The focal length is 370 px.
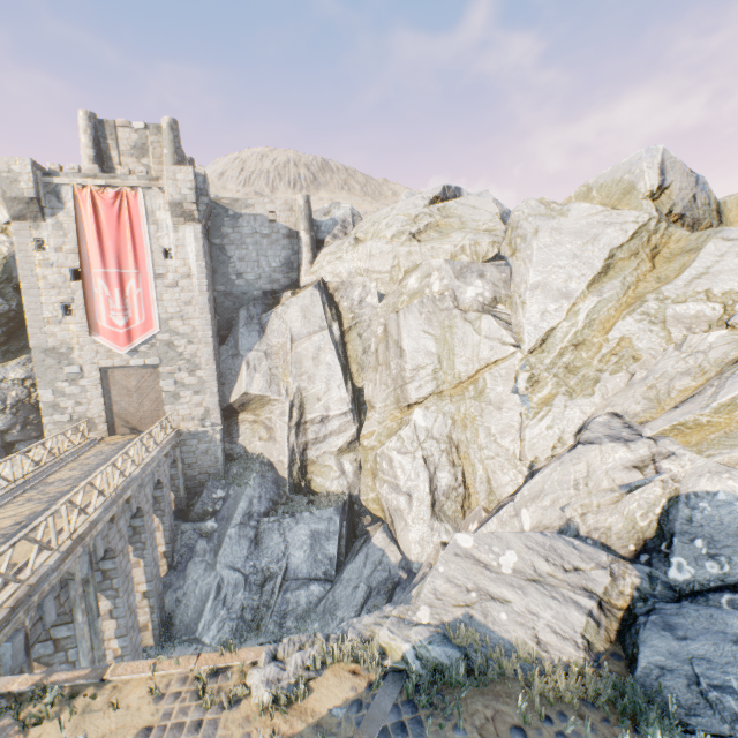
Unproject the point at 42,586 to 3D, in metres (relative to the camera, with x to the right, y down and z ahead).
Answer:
(-7.66, 5.09, 8.65)

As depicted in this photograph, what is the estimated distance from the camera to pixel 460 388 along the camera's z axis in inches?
655

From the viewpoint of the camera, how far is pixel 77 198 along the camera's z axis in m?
19.5

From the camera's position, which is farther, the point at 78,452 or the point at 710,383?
the point at 78,452

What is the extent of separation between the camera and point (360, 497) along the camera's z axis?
64.5ft

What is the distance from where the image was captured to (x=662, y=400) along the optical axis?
11039 millimetres

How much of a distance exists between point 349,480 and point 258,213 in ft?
59.7

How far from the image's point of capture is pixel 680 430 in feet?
30.6

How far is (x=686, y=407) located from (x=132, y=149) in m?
32.1

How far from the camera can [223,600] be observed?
17.0m

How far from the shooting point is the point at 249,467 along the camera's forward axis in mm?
21375

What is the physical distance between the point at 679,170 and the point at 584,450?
14156mm

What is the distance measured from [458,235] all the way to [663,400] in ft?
46.6

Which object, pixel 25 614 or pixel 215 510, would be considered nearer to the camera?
pixel 25 614

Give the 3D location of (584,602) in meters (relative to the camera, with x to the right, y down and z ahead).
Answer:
(3.90, 4.23, 6.69)

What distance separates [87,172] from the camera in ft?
64.1

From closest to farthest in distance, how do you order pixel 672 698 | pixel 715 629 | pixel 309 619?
pixel 672 698 → pixel 715 629 → pixel 309 619

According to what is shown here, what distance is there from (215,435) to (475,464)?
1544cm

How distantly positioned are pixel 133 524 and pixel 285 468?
24.4 feet

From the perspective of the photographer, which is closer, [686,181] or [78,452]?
[686,181]

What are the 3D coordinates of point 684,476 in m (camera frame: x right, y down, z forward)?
(7.04, 2.41, 8.23)

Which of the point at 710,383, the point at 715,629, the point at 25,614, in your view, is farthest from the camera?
the point at 710,383

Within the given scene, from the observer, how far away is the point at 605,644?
20.5 ft
